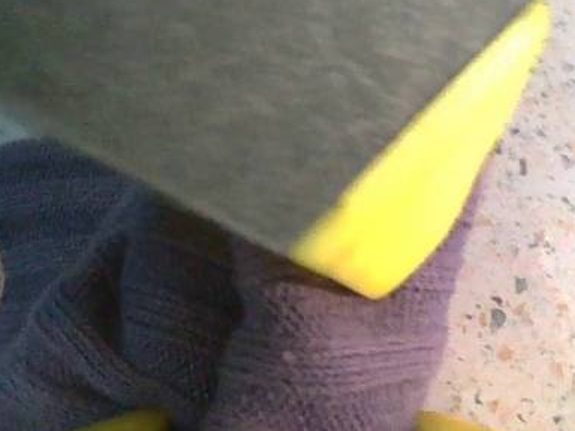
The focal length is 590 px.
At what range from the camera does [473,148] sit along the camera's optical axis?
6.2 centimetres

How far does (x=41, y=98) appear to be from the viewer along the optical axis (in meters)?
0.034

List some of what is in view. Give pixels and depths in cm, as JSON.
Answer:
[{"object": "socks", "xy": [310, 350], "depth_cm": 6.7}]

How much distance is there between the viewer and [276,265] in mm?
69

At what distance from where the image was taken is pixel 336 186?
4.8cm

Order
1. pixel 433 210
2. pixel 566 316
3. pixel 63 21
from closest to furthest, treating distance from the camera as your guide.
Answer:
pixel 63 21 → pixel 433 210 → pixel 566 316

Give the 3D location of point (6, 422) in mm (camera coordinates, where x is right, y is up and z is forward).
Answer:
(-41, -30, 83)

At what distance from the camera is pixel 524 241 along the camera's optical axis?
110 mm

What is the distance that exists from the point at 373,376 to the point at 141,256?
34 millimetres

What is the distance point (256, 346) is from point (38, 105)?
0.138 ft

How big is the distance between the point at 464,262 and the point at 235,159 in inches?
3.17

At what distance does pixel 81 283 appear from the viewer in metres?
0.082

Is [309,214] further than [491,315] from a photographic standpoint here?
No

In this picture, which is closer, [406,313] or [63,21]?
[63,21]

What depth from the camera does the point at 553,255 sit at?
4.26 inches

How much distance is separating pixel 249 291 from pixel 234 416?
0.049 feet

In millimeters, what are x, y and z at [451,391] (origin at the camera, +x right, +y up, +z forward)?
(31, -34, 111)

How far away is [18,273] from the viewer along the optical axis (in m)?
0.112
